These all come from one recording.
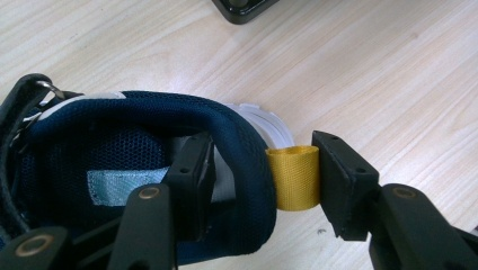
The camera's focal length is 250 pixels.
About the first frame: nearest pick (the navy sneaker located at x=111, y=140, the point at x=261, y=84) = the navy sneaker located at x=111, y=140
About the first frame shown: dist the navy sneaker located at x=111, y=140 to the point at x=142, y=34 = 0.100 m
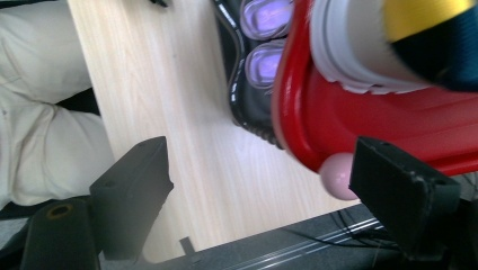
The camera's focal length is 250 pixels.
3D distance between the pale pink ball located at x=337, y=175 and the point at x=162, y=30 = 0.405 m
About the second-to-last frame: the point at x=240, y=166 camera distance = 0.095 m
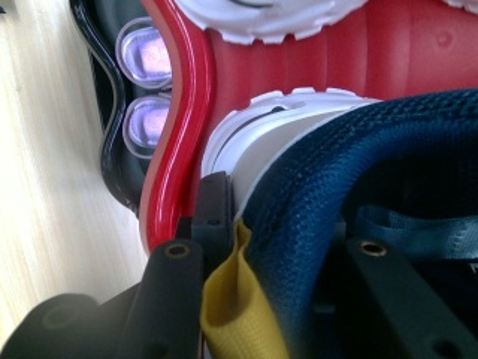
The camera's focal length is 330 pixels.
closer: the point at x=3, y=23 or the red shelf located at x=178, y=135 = the red shelf located at x=178, y=135
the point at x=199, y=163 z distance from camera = 0.161 m
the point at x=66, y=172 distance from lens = 0.415 m
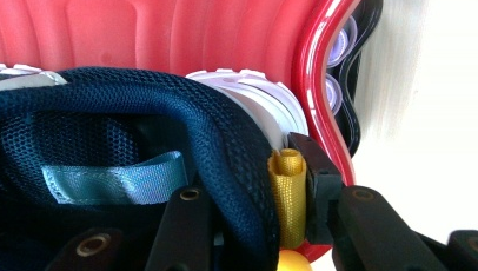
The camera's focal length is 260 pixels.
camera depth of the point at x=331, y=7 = 0.137 m
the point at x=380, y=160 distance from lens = 0.426 m
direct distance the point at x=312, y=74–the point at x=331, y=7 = 0.036 m
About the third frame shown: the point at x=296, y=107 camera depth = 0.142 m
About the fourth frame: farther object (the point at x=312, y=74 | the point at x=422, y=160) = the point at x=422, y=160
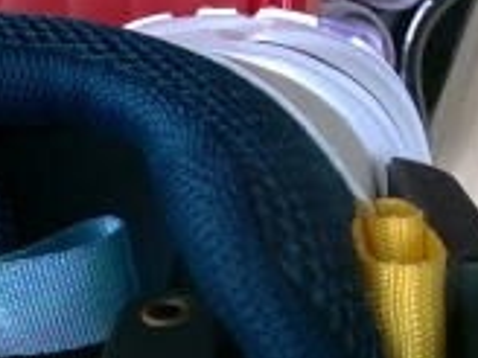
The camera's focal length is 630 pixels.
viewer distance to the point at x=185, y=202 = 0.078 m
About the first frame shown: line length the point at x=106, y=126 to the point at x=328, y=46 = 0.167 m
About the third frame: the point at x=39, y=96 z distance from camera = 0.385 m
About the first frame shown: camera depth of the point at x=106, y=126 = 0.109 m
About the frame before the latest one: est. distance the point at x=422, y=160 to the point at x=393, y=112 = 0.089 m
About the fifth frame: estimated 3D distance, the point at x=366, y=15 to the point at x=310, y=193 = 0.299 m
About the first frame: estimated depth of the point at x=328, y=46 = 0.191 m
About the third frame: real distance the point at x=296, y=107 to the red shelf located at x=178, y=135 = 0.057 m
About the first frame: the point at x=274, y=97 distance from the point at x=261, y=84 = 0.013 m
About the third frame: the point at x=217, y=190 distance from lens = 0.097 m
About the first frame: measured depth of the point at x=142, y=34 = 0.177 m
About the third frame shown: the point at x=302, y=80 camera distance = 0.150 m
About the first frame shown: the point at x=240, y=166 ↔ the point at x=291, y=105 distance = 0.106 m
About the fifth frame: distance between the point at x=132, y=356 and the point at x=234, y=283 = 0.014 m
